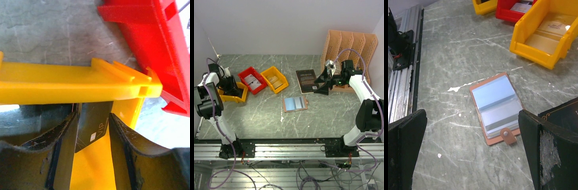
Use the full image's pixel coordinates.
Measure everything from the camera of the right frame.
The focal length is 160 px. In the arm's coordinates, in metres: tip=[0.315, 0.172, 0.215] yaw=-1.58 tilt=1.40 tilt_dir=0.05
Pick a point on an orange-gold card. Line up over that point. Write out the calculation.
Orange-gold card: at (552, 26)
Going straight down, the gripper lands at: (508, 147)
Error right in the image ≈ 0.146 m
Error up in the image ≈ 0.301 m
Image right, in the arm's axes = (cos(yaw), sin(yaw)) = (cos(-1.58), sin(-1.58)) = (-0.009, -1.000)
Image up, in the arm's axes = (-sin(yaw), cos(yaw)) = (1.000, -0.009)
Move = error right × image right + error up × image up = 0.146 × (-0.009, -1.000) + 0.301 × (1.000, -0.009) = (0.300, -0.149) m
Goal = tip + move = (0.315, 0.172) + (0.300, -0.149) = (0.615, 0.023) m
Length of the move = √(0.300² + (-0.149)²) = 0.335 m
Lined up before moving (within 0.02 m)? 0.335 ≥ 0.02, so no
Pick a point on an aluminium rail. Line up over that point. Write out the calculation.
Aluminium rail: at (402, 91)
Going straight down, the gripper lands at: (508, 147)
Error right in the image ≈ -0.332 m
Error up in the image ≈ 0.194 m
Image right, in the arm's axes = (cos(yaw), sin(yaw)) = (cos(-1.58), sin(-1.58)) = (-0.009, -1.000)
Image up, in the arm's axes = (-sin(yaw), cos(yaw)) = (1.000, -0.009)
Move = error right × image right + error up × image up = -0.332 × (-0.009, -1.000) + 0.194 × (1.000, -0.009) = (0.197, 0.330) m
Goal = tip + move = (0.315, 0.172) + (0.197, 0.330) = (0.512, 0.502) m
Length of the move = √(0.197² + 0.330²) = 0.384 m
Lined up before moving (within 0.02 m)? 0.384 ≥ 0.02, so no
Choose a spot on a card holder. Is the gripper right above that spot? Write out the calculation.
Card holder: at (497, 107)
Going straight down, the gripper lands at: (508, 147)
Error right in the image ≈ -0.018 m
Error up in the image ≈ 0.090 m
Image right, in the arm's axes = (cos(yaw), sin(yaw)) = (cos(-1.58), sin(-1.58)) = (-0.009, -1.000)
Image up, in the arm's axes = (-sin(yaw), cos(yaw)) = (1.000, -0.009)
Move = error right × image right + error up × image up = -0.018 × (-0.009, -1.000) + 0.090 × (1.000, -0.009) = (0.090, 0.017) m
Goal = tip + move = (0.315, 0.172) + (0.090, 0.017) = (0.405, 0.189) m
Length of the move = √(0.090² + 0.017²) = 0.092 m
Lined up (within 0.02 m)? 0.092 ≥ 0.02, so no
